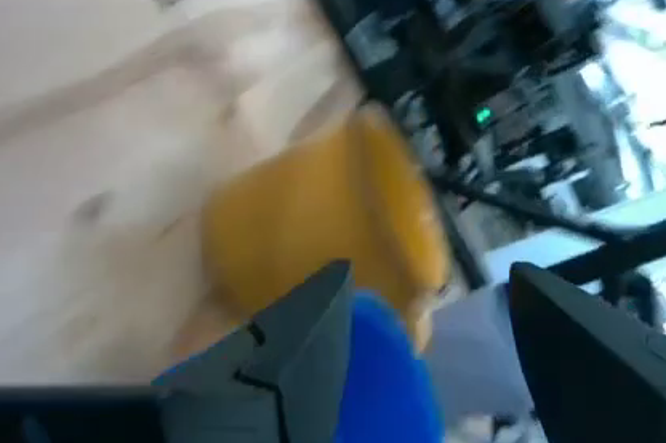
Aiming the tool tip at the blue mug at (389, 370) without moving forward requires 8 millimetres to the left and 140 millimetres down.
Along the gripper's pointing direction, the blue mug at (389, 370) lies ahead of the fingertips by 145 millimetres.
